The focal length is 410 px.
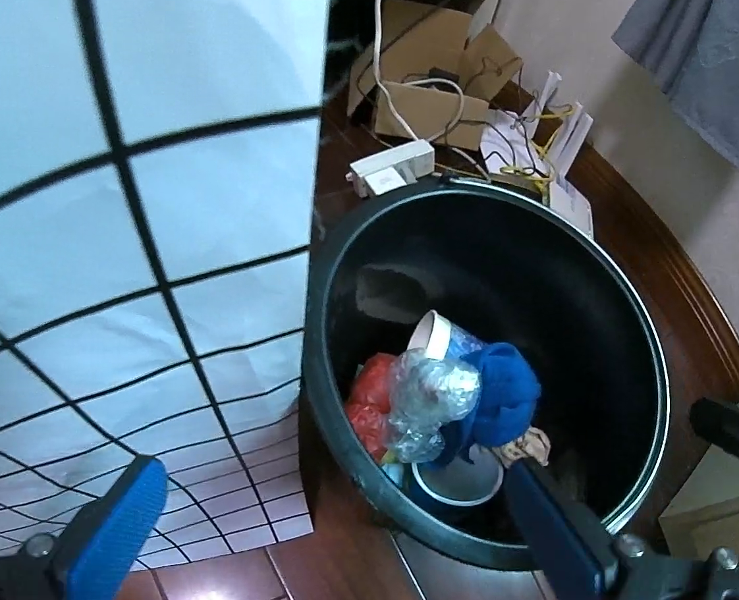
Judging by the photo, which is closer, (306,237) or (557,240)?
(306,237)

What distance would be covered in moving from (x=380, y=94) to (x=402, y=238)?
44.8 cm

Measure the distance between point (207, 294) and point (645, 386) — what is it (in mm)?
267

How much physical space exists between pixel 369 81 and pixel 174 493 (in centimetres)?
69.1

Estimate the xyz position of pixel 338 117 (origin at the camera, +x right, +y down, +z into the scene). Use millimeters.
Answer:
(-53, -347, 707)

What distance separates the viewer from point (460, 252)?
12.37 inches

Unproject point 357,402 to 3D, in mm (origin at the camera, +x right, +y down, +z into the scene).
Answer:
(-10, 84, 323)

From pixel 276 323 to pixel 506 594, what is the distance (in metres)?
0.416

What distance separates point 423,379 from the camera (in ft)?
0.980

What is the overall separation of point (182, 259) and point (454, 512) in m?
0.303

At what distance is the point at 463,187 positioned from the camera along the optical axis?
0.266m

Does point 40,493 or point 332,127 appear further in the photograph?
point 332,127

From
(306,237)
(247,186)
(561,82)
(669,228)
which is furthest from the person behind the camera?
(561,82)

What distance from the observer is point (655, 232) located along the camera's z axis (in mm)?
632

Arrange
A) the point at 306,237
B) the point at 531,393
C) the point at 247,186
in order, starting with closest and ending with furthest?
1. the point at 247,186
2. the point at 306,237
3. the point at 531,393

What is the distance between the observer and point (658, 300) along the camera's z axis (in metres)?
0.597

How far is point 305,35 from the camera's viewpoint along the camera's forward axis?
0.057m

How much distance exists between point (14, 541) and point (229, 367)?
241mm

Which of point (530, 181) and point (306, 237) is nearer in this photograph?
point (306, 237)

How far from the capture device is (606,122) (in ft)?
2.141

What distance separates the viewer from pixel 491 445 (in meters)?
0.301

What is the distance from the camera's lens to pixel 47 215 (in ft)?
0.181

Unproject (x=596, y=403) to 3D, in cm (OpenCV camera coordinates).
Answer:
(18.0, 7.5, 27.2)
